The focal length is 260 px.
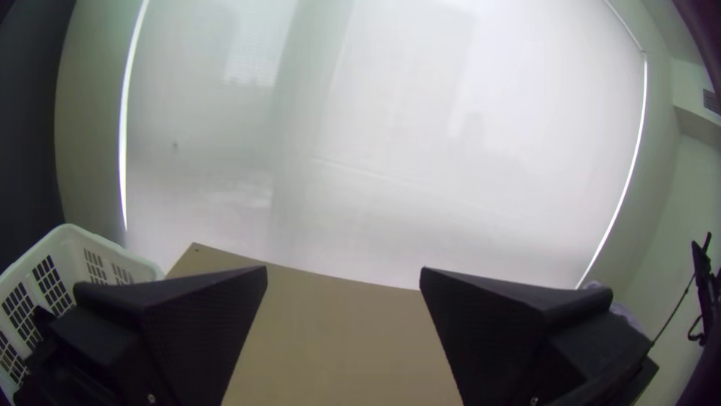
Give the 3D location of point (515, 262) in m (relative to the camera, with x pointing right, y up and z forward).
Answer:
(0.579, -0.183, 0.715)

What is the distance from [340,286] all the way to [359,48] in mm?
523

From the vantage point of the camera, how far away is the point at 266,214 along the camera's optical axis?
0.63 meters

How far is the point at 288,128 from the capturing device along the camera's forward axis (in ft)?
1.82

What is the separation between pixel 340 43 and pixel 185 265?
57.6 cm

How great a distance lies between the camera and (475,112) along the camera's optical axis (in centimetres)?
54.1

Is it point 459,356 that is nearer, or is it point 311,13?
point 459,356

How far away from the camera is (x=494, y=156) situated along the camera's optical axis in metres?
0.58

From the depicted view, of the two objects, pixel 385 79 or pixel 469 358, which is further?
pixel 385 79

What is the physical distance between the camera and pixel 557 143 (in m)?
0.56

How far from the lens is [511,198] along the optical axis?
24.66 inches

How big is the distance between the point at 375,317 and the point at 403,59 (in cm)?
55.3

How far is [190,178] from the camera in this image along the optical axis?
593 mm

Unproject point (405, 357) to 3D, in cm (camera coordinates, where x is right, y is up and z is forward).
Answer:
(11.1, -26.5, 39.7)

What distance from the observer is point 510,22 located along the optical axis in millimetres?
438

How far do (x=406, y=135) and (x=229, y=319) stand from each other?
0.56m

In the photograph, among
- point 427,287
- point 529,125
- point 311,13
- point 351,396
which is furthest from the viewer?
point 529,125

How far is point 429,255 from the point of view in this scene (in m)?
0.69

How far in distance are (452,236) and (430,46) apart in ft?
1.61

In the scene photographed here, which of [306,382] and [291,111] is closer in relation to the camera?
[306,382]

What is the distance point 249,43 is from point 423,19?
40.0cm

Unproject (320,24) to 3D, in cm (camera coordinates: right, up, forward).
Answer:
(-4.9, 40.4, 46.6)

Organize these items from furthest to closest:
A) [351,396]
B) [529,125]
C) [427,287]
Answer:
[529,125], [351,396], [427,287]
